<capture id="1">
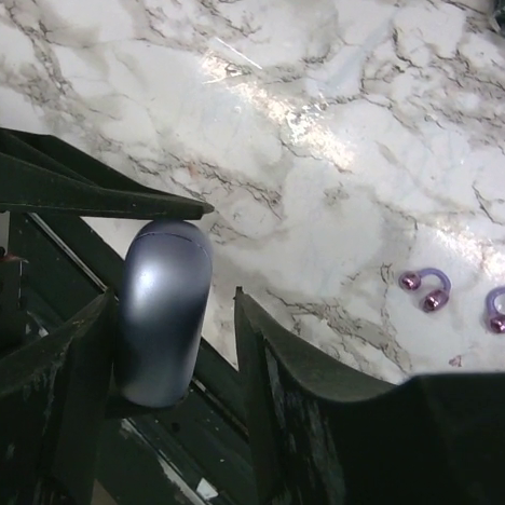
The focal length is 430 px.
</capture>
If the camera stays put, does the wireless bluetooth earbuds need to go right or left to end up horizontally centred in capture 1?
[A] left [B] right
[A] left
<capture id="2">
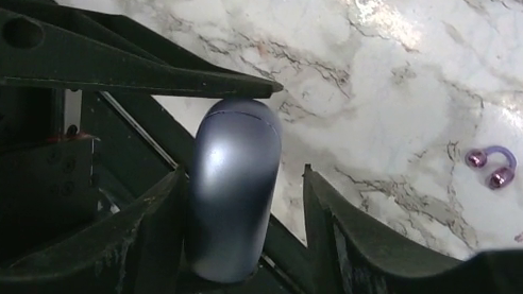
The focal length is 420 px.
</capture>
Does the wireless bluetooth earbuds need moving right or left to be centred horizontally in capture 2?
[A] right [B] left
[B] left
